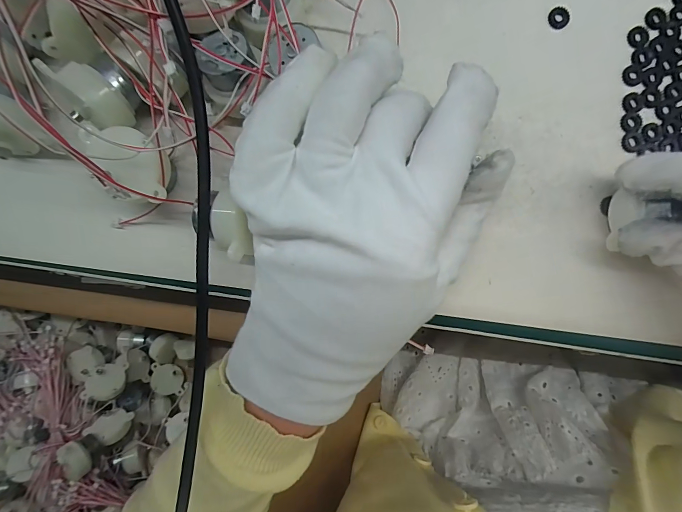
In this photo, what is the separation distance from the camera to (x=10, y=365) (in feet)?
1.173

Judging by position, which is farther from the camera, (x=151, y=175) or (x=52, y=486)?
(x=52, y=486)

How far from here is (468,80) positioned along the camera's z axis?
144 millimetres

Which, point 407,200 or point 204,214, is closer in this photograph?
point 407,200

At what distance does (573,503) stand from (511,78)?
0.733 ft

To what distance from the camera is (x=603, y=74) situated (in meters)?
0.187

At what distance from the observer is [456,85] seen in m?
0.144

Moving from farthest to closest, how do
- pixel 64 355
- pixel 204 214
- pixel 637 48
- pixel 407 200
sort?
pixel 64 355 → pixel 637 48 → pixel 204 214 → pixel 407 200

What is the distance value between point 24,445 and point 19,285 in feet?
0.602

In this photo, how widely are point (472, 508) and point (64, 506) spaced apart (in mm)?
365

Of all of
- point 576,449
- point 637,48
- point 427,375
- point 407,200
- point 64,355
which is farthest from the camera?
point 64,355

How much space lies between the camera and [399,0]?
182 millimetres

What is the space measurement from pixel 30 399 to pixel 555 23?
0.504 metres

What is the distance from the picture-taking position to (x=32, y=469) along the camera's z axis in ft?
1.088

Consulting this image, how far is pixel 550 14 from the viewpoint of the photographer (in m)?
0.184

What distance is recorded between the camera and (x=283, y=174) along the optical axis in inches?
5.28

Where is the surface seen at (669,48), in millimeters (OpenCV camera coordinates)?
(172, -108, 184)

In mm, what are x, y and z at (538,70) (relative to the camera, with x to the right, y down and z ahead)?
(104, -97, 186)

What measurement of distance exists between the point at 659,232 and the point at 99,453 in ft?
1.452

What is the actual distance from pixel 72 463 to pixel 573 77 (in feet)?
1.528

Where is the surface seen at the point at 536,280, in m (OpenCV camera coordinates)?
(0.104, 0.013, 0.186)

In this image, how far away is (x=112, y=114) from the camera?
0.158 m

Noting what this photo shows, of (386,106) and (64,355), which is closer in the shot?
(386,106)
